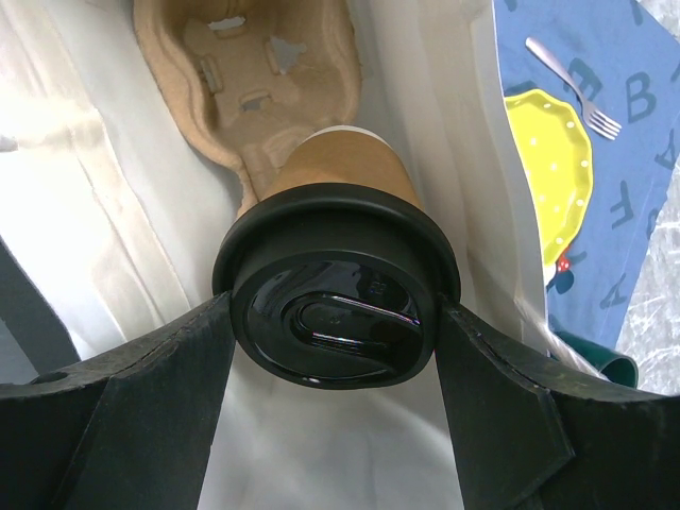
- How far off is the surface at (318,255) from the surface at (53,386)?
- Estimated: 2.7 inches.
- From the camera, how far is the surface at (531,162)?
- 17.8 inches, roughly.
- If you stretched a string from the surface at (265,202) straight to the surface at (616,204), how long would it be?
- It comes to 21.3 inches.
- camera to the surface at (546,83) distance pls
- The depth is 17.4 inches.
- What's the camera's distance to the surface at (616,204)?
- Around 20.7 inches.
